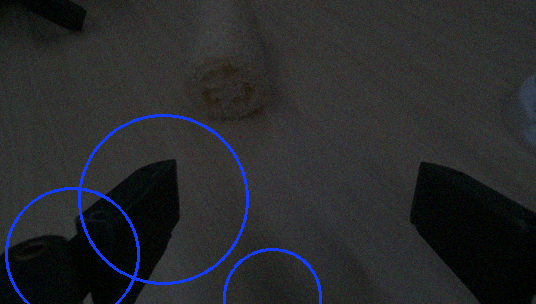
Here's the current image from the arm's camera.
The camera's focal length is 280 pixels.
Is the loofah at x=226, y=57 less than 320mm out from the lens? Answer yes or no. yes
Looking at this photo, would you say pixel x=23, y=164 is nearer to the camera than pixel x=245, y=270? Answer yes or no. no
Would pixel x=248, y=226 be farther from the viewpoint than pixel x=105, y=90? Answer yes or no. no
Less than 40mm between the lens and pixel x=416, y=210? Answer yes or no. no
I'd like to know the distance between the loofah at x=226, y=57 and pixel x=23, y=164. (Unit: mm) around 144mm
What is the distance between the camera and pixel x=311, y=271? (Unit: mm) around 127mm
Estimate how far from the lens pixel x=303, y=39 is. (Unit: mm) around 224mm
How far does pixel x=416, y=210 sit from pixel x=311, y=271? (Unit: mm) around 60mm
